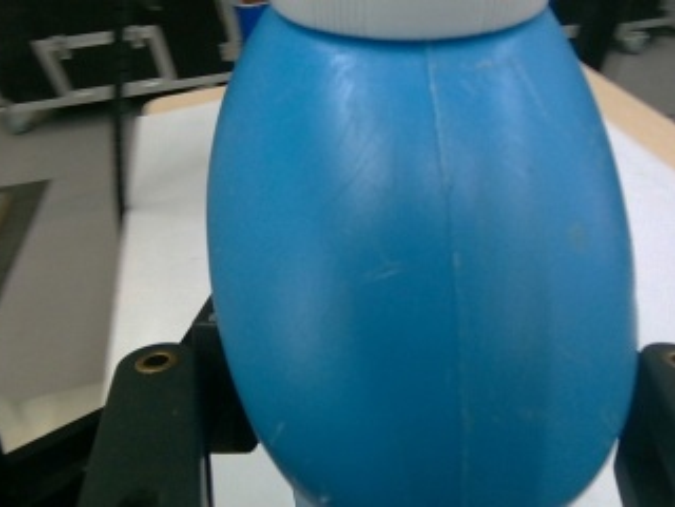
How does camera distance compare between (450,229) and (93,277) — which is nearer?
(450,229)

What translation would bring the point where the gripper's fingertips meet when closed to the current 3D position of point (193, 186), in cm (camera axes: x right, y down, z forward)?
(-15.2, -7.4, 33.9)

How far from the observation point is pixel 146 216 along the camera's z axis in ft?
1.39

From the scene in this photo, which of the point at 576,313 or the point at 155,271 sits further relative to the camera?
the point at 155,271

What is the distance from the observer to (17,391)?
1057 mm

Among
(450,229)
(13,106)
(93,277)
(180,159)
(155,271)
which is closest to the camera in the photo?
(450,229)

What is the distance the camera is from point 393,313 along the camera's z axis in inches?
2.06

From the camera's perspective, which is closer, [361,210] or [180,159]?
[361,210]

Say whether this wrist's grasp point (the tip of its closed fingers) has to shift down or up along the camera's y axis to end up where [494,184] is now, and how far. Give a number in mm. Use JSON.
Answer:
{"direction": "up", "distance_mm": 16}

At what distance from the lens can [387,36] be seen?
53mm

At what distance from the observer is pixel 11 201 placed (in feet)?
5.23

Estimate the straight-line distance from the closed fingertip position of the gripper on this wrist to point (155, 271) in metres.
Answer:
0.30

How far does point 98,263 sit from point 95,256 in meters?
0.03

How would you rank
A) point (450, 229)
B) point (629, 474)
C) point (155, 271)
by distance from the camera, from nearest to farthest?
1. point (450, 229)
2. point (629, 474)
3. point (155, 271)

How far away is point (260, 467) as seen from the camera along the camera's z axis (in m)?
0.25

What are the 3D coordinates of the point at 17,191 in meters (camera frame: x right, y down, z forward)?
(-1.132, -0.221, 1.632)

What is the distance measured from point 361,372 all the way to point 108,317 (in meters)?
1.29

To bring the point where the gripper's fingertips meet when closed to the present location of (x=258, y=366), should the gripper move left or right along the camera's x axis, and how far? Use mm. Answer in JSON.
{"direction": "left", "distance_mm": 21}

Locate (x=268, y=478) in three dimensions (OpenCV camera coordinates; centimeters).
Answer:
(-3.7, 12.3, 24.9)

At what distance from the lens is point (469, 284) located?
0.168 ft

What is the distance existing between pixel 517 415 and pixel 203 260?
0.35 m

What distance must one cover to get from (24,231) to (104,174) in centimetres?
33.6

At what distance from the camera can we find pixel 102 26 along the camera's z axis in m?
1.72

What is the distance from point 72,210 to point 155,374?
169.6 cm

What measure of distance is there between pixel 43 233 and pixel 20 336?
1.373ft

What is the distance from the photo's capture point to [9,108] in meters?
1.84

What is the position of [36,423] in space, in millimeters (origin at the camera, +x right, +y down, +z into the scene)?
(-261, 148, 399)
